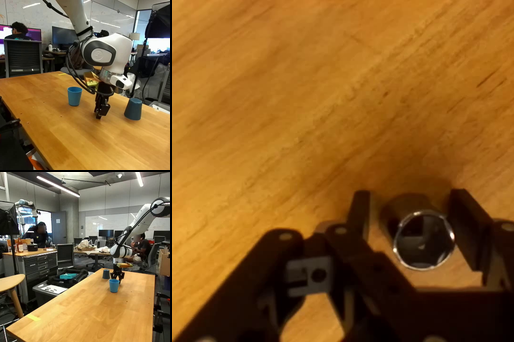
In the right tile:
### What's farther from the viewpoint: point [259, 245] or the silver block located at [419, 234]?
silver block located at [419, 234]

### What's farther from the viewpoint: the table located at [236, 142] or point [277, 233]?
table located at [236, 142]

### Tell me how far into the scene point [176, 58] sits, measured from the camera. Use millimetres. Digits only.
144

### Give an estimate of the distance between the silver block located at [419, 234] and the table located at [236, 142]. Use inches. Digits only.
3.5

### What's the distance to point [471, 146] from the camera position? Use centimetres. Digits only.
16.1

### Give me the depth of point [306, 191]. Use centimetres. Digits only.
15.9

